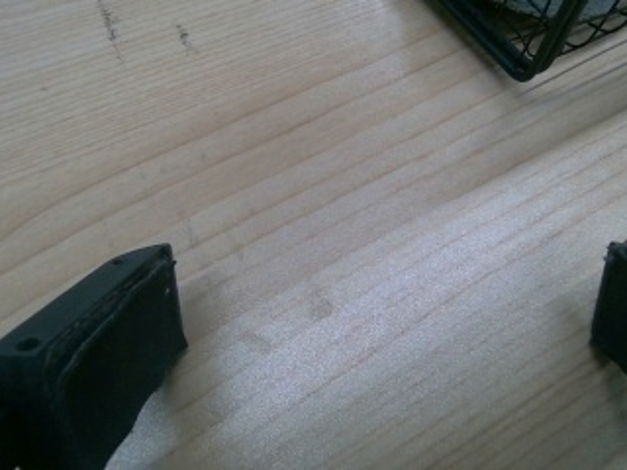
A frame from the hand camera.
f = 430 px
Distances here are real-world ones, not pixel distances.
Euclidean distance the spot at pixel (79, 93) to the spot at pixel (453, 42): 0.118 metres
the spot at pixel (8, 224) z distance from camera: 0.116 metres
the spot at pixel (416, 200) distance from lens: 0.112 metres
the spot at pixel (412, 208) to the spot at pixel (8, 224) straight line: 0.106 metres
nearest pick (the spot at pixel (618, 400), the spot at pixel (328, 187)): the spot at pixel (618, 400)
the spot at pixel (412, 208) camera range: 0.111 metres
the spot at pixel (79, 93) z distance from camera: 0.134 metres
distance camera to the spot at pixel (453, 42): 0.135 metres
